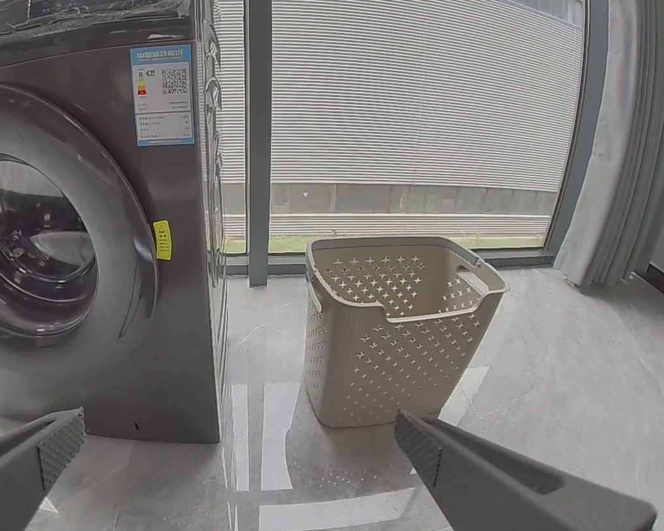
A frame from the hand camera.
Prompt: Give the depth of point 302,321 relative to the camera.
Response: Roughly 1047 mm

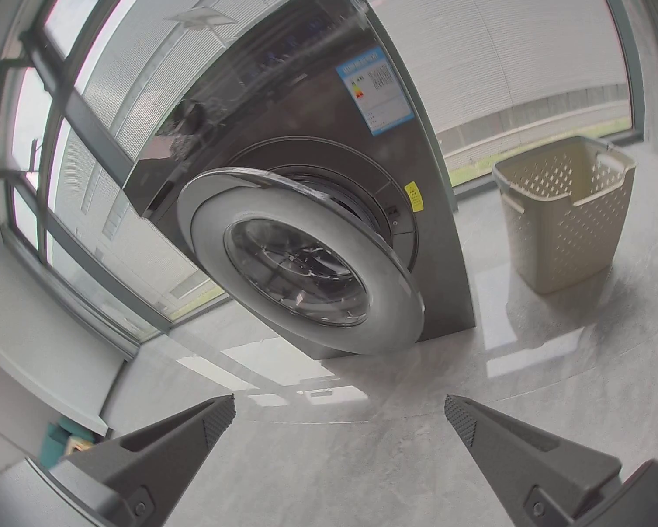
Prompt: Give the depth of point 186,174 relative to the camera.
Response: Roughly 370 mm

